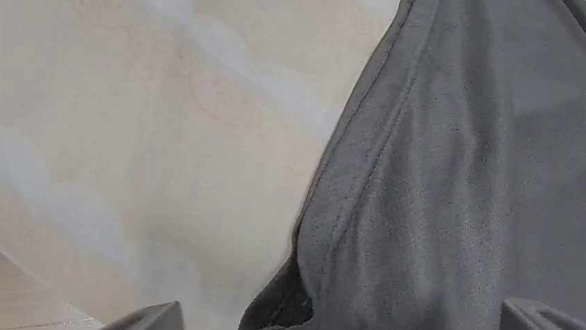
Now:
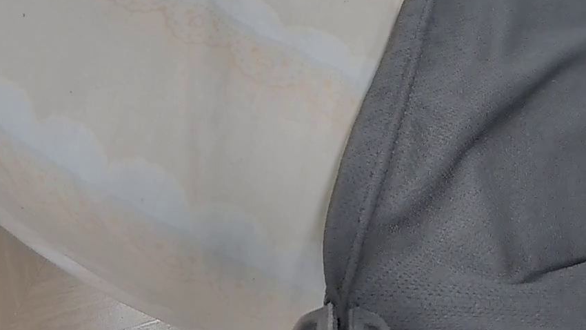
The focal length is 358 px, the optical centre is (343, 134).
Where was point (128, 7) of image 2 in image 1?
[94, 21]
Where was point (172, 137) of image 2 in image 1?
[117, 166]
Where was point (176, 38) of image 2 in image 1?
[137, 61]
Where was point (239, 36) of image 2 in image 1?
[202, 67]
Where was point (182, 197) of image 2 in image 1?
[119, 229]
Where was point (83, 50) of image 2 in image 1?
[41, 61]
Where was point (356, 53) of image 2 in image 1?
[321, 97]
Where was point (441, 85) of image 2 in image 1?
[405, 140]
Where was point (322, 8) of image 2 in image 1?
[295, 45]
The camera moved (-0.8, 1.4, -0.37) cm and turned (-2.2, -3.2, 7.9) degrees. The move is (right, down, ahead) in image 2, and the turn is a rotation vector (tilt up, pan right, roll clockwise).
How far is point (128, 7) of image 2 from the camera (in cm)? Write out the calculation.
Same point in image 1: (94, 21)
Lens distortion: too large to triangulate
Depth by eye ≈ 11.2 cm
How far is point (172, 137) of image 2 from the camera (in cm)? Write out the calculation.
Same point in image 1: (117, 166)
Lens distortion: too large to triangulate
Depth by eye ≈ 10.6 cm
